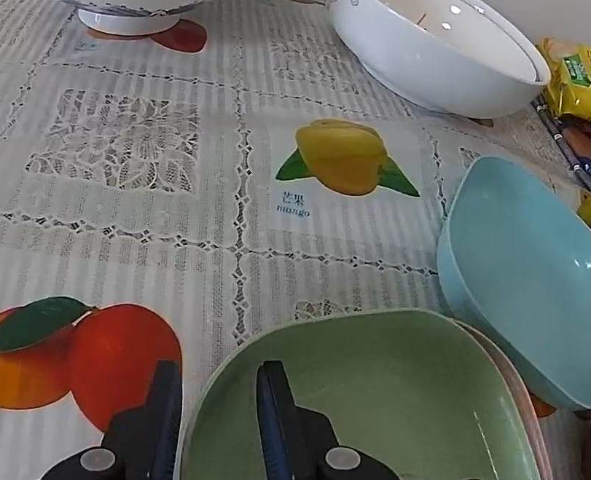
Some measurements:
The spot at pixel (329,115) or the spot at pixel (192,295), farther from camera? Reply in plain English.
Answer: Probably the spot at pixel (329,115).
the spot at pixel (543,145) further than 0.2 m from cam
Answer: Yes
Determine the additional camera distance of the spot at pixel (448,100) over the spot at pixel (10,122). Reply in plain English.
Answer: About 0.096 m.
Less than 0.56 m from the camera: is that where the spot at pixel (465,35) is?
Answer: Yes
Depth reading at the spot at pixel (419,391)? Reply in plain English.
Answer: About 0.165 m.
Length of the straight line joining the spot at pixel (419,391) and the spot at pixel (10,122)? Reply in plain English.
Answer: My estimate is 0.232 m.
